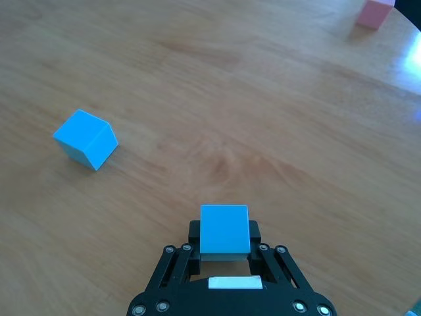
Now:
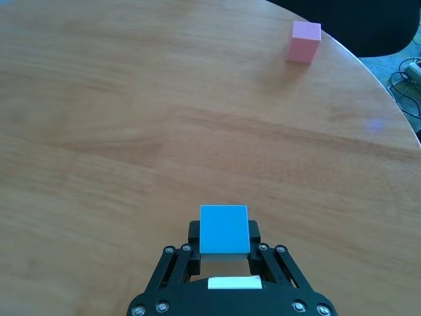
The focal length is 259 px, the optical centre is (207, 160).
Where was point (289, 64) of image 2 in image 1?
[357, 26]
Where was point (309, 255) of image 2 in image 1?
[348, 155]
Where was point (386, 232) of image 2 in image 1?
[417, 156]
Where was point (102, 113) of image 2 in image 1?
[195, 27]
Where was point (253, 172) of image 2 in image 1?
[312, 92]
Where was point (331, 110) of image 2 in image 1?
[388, 65]
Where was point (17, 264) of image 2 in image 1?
[119, 107]
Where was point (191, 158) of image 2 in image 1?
[262, 71]
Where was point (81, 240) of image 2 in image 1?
[168, 103]
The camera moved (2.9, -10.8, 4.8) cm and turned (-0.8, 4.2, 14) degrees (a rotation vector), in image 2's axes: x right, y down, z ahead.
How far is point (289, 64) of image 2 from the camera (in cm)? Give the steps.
Match in image 1: (357, 26)
Lens distortion: small
Corrected for the turn = (357, 26) rotated by (0.8, -4.2, -14) degrees = (298, -3)
Shift in y = -3 - 64 = -67 px
Pixels from centre = -3 - 160 = -163 px
Depth = (focal length * move down - pixels from centre * move ahead) / shift = (259 * (-10.8) - (-163) * 4.8) / (-67) = (-2797.2 - (-782.4)) / (-67) = -2014.8 / (-67) = 30.1 cm
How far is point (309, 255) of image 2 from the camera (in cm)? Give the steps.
Match in image 1: (348, 155)
Lens distortion: small
Corrected for the turn = (348, 155) rotated by (0.8, -4.2, -14) degrees = (319, 121)
Shift in y = 121 - 255 = -134 px
Pixels from centre = 121 - 160 = -39 px
Depth = (focal length * move down - pixels from centre * move ahead) / shift = (259 * (-10.8) - (-39) * 4.8) / (-134) = (-2797.2 - (-187.2)) / (-134) = -2610 / (-134) = 19.5 cm
